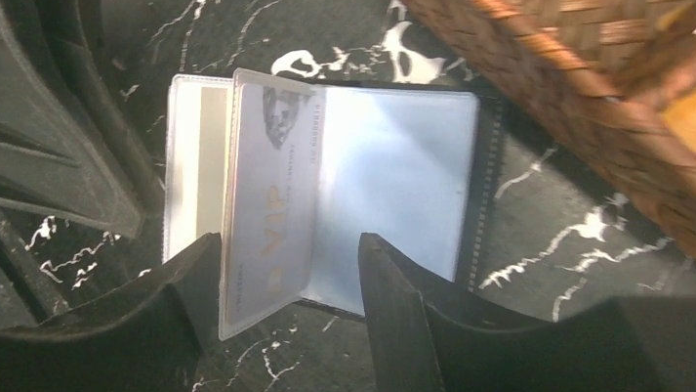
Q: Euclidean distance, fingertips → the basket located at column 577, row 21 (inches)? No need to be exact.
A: 5 inches
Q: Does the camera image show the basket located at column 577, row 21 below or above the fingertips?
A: above
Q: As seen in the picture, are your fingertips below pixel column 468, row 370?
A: no
